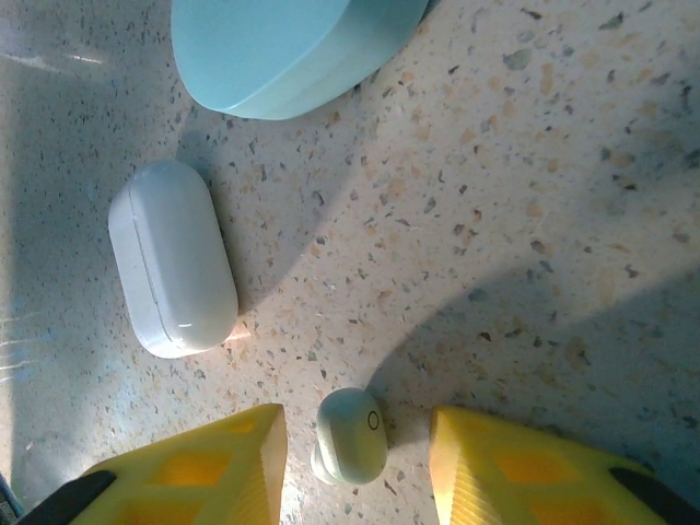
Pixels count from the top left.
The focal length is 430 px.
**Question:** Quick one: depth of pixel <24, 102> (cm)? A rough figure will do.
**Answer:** about 24 centimeters

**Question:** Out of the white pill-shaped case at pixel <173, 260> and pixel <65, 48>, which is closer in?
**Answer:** the white pill-shaped case at pixel <173, 260>

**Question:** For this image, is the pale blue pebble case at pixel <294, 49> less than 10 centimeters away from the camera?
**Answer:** yes

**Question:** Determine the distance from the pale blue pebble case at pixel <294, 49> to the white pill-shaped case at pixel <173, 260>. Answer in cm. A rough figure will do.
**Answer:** about 7 centimeters

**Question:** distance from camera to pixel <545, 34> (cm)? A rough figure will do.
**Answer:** about 7 centimeters

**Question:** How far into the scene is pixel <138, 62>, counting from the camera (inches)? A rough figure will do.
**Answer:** about 6 inches

